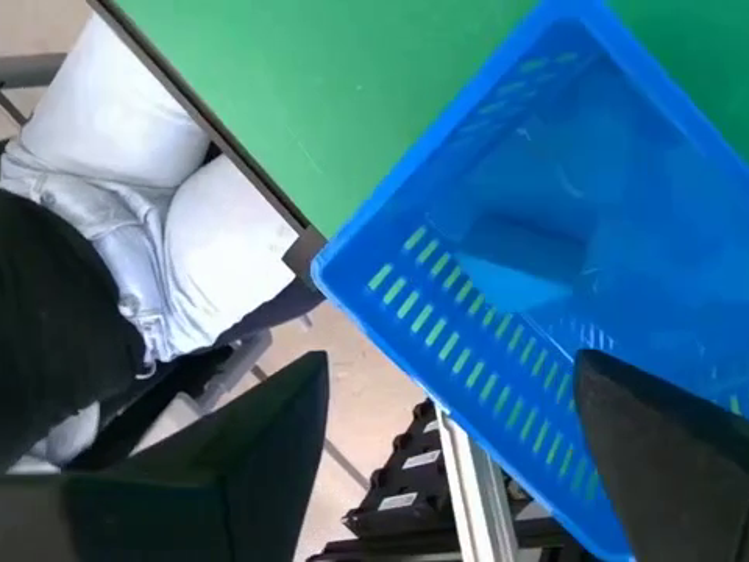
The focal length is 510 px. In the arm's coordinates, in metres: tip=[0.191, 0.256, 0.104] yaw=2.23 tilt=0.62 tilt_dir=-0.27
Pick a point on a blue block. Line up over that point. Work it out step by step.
Blue block: at (523, 258)
Going straight down, the gripper lands at: (565, 187)
Offset right in the image ≈ -0.007 m
Offset up in the image ≈ -0.025 m
Image right, in the arm's axes = (cos(yaw), sin(yaw)) = (cos(2.23), sin(2.23)) = (-0.612, 0.790)
Image up, in the arm's axes = (-sin(yaw), cos(yaw)) = (-0.790, -0.612)
Move = offset right × image right + offset up × image up = -0.007 × (-0.612, 0.790) + (-0.025) × (-0.790, -0.612) = (0.024, 0.010) m
Goal = tip + move = (0.191, 0.256) + (0.024, 0.010) = (0.215, 0.266) m
Length of the move = √(0.024² + 0.010²) = 0.026 m
Lined up before the move (within 0.02 m)? 0.026 ≥ 0.02, so no
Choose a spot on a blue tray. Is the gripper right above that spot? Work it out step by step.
Blue tray: at (632, 203)
Going straight down, the gripper lands at: (565, 187)
Offset right in the image ≈ 0.021 m
Offset up in the image ≈ -0.001 m
Image right, in the arm's axes = (cos(yaw), sin(yaw)) = (cos(2.23), sin(2.23)) = (-0.612, 0.790)
Image up, in the arm's axes = (-sin(yaw), cos(yaw)) = (-0.790, -0.612)
Move = offset right × image right + offset up × image up = 0.021 × (-0.612, 0.790) + (-0.001) × (-0.790, -0.612) = (-0.012, 0.017) m
Goal = tip + move = (0.191, 0.256) + (-0.012, 0.017) = (0.179, 0.273) m
Length of the move = √((-0.012)² + 0.017²) = 0.021 m
Lined up (within 0.02 m)? 0.021 ≥ 0.02, so no
